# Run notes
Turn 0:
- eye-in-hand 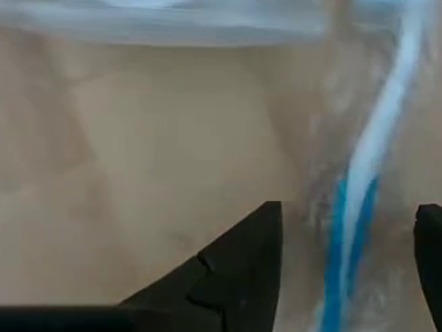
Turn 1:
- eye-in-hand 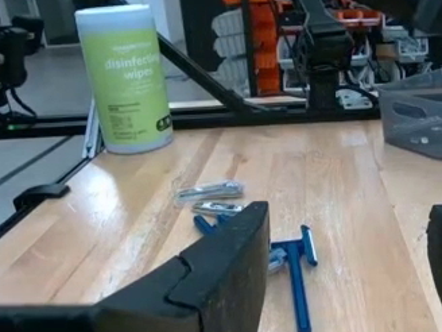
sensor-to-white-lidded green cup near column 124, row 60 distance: 0.636 metres
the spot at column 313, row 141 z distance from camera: 0.661 metres
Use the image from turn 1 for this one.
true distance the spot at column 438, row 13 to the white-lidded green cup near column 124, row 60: 0.428 metres
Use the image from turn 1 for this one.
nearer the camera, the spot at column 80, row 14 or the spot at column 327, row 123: The spot at column 80, row 14
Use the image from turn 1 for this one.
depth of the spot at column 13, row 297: 0.415 metres
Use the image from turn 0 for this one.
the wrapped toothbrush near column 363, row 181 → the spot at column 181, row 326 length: 0.077 metres
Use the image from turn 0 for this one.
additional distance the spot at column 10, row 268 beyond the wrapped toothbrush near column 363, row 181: 0.025 metres
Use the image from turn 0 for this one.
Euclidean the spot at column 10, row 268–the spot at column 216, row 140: 0.069 metres
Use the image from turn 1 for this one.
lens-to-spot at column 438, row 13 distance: 0.506 metres
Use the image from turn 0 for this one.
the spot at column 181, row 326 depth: 0.049 metres
